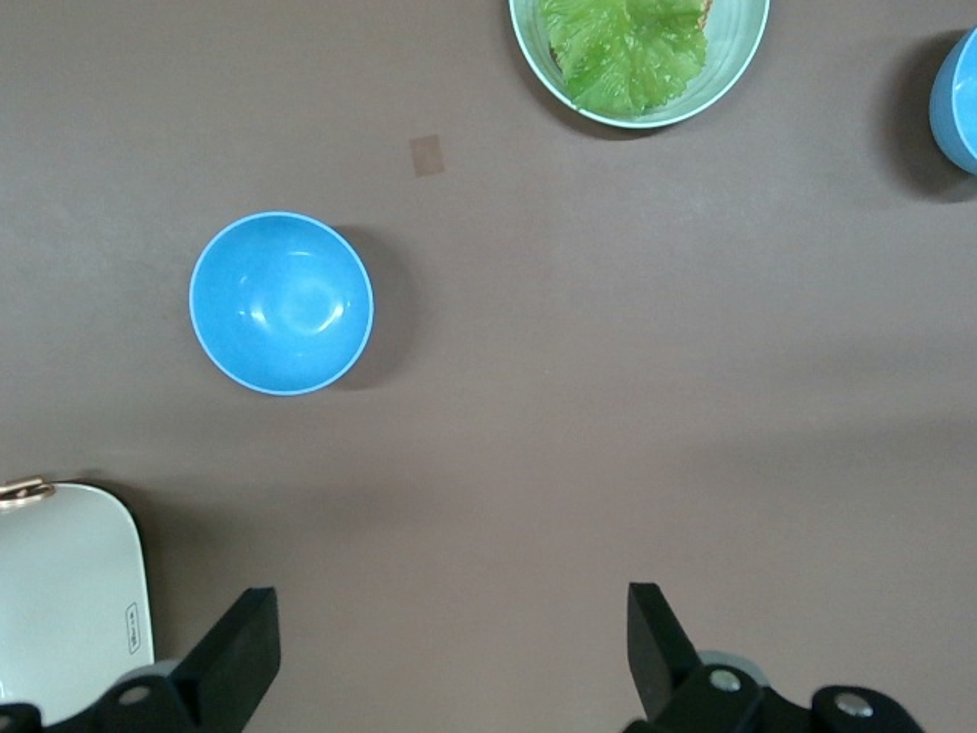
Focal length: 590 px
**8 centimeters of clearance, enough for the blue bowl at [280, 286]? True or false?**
False.

